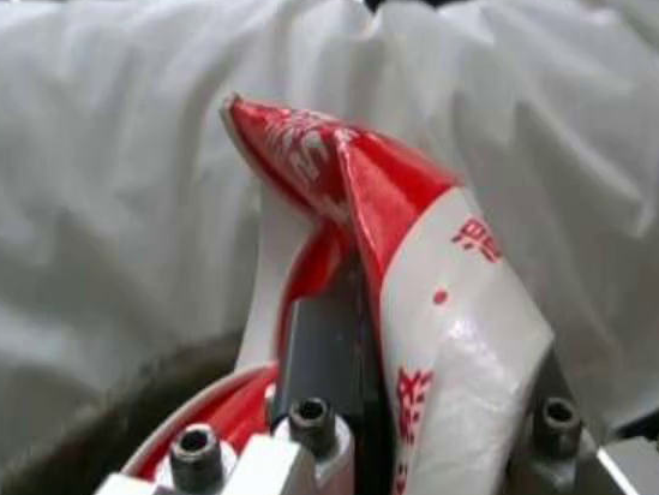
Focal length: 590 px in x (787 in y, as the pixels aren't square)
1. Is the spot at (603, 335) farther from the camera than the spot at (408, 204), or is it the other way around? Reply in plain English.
Looks like the spot at (603, 335).
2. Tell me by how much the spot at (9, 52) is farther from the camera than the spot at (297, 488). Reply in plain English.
27.9 centimeters, approximately.
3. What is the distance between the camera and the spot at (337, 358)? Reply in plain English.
The camera is 10.7 centimeters from the spot at (337, 358).
